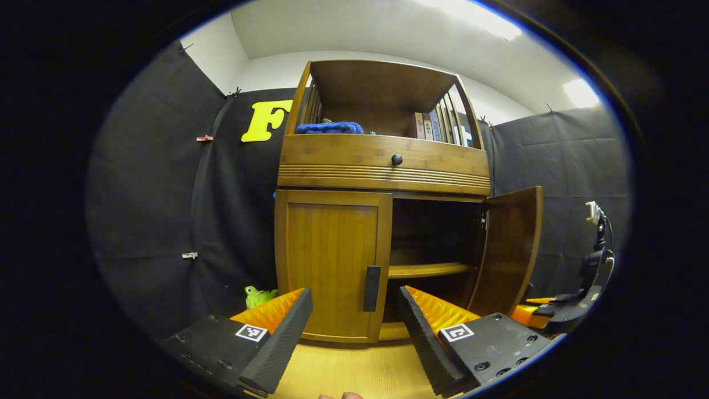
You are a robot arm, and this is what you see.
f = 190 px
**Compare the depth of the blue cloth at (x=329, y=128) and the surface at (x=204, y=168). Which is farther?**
the surface at (x=204, y=168)

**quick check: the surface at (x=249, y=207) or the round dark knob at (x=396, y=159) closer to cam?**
the round dark knob at (x=396, y=159)

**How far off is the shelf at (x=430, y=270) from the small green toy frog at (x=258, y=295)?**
57.3 cm

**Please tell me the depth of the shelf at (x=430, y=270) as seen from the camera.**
42.6 cm

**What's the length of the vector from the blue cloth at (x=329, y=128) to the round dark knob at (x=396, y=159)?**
22.3 cm

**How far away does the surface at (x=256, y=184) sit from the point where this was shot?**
82.4 cm

